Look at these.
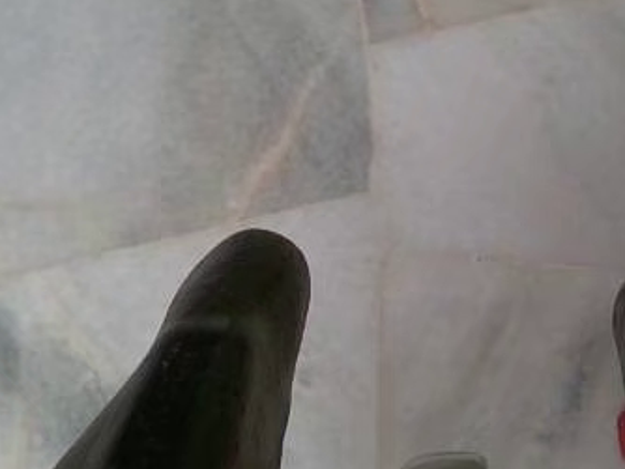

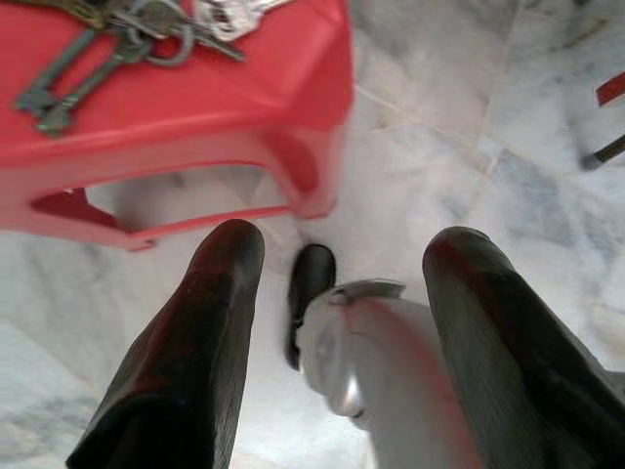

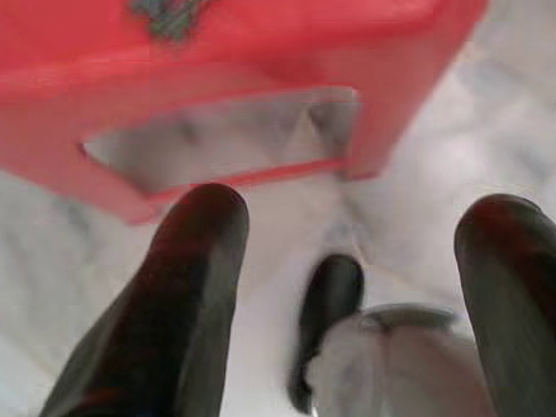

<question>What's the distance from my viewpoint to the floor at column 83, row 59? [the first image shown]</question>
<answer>64.5 cm.</answer>
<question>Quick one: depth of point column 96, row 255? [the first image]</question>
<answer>60.6 cm.</answer>
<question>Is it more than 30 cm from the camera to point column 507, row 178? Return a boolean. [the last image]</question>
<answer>True</answer>
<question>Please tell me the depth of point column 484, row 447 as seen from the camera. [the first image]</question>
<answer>58.2 cm.</answer>
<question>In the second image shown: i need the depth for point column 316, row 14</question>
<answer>18.5 cm.</answer>
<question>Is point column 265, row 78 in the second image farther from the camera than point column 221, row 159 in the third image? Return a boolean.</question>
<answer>False</answer>
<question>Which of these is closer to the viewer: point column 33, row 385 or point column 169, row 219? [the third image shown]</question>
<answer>Point column 169, row 219.</answer>
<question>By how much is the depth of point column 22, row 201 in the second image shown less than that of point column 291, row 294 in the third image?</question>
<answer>38.6 cm.</answer>
